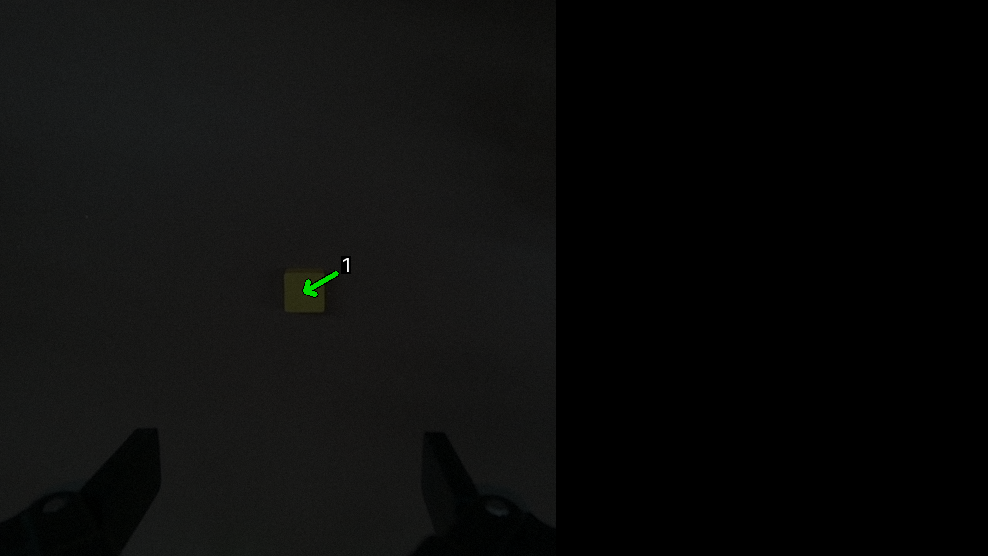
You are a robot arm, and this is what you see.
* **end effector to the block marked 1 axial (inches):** 15.4
